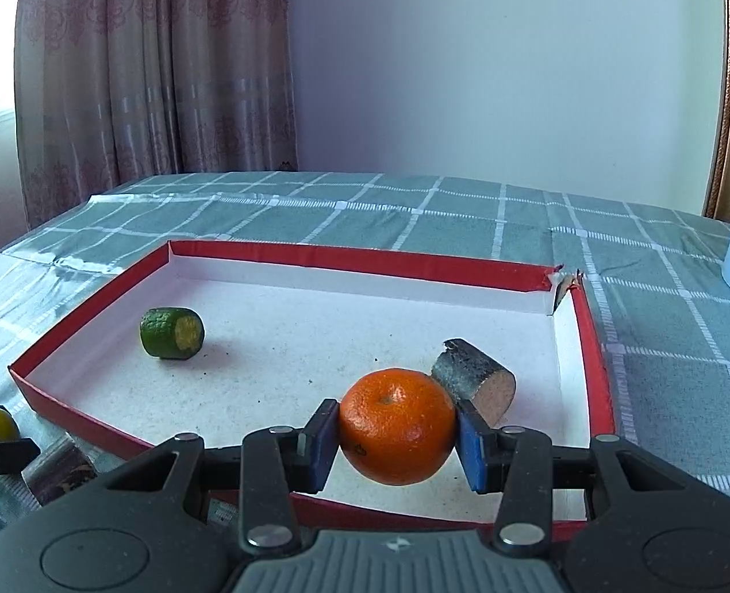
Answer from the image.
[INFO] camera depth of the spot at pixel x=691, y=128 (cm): 70.6
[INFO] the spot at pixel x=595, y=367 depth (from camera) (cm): 18.6
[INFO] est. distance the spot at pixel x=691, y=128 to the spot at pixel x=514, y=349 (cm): 88.8
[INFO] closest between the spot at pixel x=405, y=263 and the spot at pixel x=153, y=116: spot at pixel x=405, y=263
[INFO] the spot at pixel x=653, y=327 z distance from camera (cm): 26.3
